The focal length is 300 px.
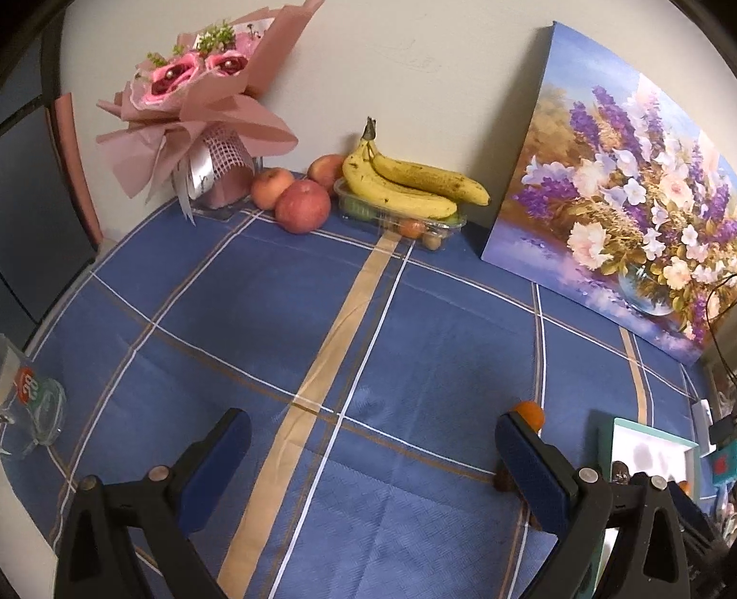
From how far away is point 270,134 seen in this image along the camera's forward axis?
28.0cm

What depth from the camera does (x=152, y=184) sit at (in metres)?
0.280

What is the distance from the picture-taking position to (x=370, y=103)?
0.392 m

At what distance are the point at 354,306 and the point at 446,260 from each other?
0.525 feet

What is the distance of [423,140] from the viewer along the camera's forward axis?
40.9cm

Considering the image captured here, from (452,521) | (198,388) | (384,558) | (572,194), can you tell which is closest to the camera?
(384,558)

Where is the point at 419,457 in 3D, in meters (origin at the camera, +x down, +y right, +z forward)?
(0.137, 0.045, 0.227)

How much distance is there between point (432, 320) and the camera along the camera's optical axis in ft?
1.077

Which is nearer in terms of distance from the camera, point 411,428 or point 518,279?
point 411,428

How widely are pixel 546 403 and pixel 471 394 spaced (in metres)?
0.099

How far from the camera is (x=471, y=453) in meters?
0.232

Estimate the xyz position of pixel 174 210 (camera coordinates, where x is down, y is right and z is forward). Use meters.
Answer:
(-0.166, -0.343, 0.423)

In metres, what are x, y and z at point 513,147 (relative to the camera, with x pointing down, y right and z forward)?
(-0.241, 0.223, 0.375)

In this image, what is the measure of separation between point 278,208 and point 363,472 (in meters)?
0.337

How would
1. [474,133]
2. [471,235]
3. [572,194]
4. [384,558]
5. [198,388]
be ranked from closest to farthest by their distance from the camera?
[384,558] < [198,388] < [572,194] < [474,133] < [471,235]

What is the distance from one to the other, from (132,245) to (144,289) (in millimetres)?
126

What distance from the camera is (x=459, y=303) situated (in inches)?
13.82

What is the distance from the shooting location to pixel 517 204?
0.357m

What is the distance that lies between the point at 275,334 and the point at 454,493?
23.2 cm

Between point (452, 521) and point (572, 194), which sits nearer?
point (452, 521)

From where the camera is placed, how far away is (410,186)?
408 millimetres

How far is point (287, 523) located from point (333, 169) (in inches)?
17.56

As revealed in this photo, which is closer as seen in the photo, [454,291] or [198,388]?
[198,388]
